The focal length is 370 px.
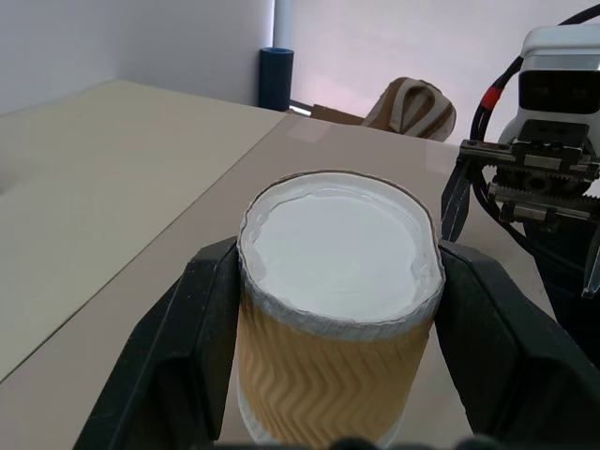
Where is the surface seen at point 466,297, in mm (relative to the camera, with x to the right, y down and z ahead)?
(35, 15, 79)

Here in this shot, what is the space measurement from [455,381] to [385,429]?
0.087 ft

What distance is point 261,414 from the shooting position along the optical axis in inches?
3.87

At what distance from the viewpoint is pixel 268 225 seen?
10.4 centimetres

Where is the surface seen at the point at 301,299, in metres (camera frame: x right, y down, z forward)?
(0.000, 0.016, 0.081)

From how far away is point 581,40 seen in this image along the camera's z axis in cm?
19.2

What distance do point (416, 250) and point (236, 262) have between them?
46 millimetres

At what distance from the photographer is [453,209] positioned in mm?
206

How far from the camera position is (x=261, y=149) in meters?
0.57

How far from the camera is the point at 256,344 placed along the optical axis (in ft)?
0.30

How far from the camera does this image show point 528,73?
205 mm

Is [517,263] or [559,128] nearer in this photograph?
[559,128]

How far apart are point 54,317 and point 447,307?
297 millimetres

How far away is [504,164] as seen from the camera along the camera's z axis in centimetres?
22.7

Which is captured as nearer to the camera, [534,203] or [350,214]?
[350,214]

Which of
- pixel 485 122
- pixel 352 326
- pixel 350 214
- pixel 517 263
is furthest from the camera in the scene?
pixel 517 263

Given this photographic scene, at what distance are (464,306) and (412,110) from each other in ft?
4.37

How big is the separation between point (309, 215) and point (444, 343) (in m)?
0.05

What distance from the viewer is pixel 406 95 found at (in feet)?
4.26

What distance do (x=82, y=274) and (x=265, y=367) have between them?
293 mm

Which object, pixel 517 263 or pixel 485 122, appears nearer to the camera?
pixel 485 122

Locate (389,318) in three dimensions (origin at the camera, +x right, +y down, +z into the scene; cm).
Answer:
(1.8, 1.9, 7.7)

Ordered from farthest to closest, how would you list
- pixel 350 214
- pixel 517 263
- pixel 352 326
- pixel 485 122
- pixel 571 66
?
pixel 517 263
pixel 485 122
pixel 571 66
pixel 350 214
pixel 352 326
